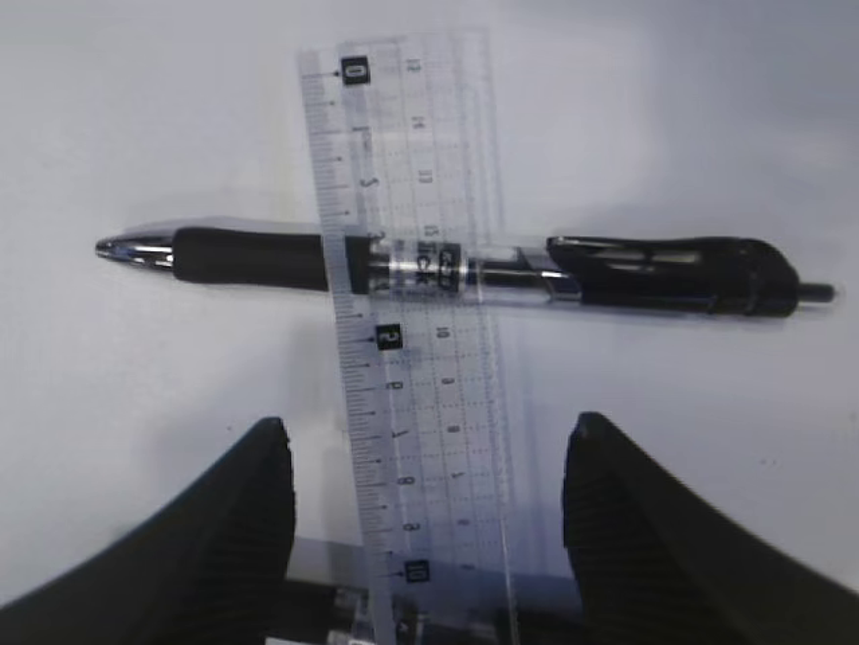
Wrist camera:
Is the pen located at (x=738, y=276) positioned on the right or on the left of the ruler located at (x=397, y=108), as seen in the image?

Right.

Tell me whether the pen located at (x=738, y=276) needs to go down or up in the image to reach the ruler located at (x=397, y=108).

Up.

